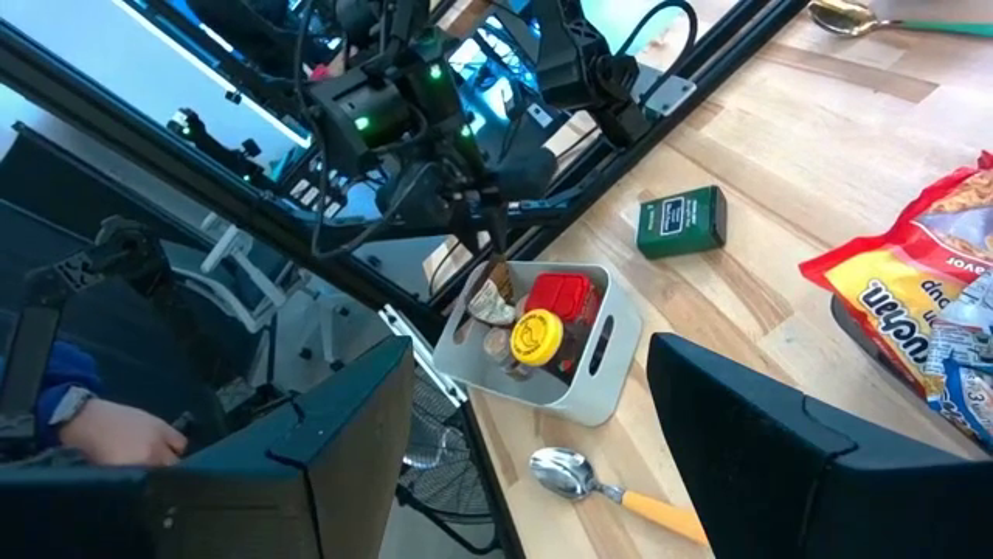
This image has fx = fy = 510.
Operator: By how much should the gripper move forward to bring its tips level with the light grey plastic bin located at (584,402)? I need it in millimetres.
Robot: Close to 277 millimetres.
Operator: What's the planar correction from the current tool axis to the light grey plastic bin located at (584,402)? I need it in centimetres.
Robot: To line the gripper up with the light grey plastic bin located at (584,402) in its own frame, it should move 6.8 centimetres right and 20.2 centimetres down.
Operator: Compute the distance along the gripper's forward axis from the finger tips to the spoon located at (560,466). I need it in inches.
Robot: Roughly 10.4 inches ahead of the tips.
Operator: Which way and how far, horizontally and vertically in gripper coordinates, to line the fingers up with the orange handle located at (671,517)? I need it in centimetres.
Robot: In the gripper's frame, pointing the fingers straight at the orange handle located at (671,517) calls for a shift of 12.5 centimetres right and 25.3 centimetres down.
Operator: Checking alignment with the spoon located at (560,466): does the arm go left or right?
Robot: Right, as far as I can tell.
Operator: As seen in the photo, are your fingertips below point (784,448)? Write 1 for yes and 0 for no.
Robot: 0.
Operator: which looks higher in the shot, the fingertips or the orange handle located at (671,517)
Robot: In the shot, the fingertips appear higher than the orange handle located at (671,517).
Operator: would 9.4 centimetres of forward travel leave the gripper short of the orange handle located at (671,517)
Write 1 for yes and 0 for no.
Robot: 1
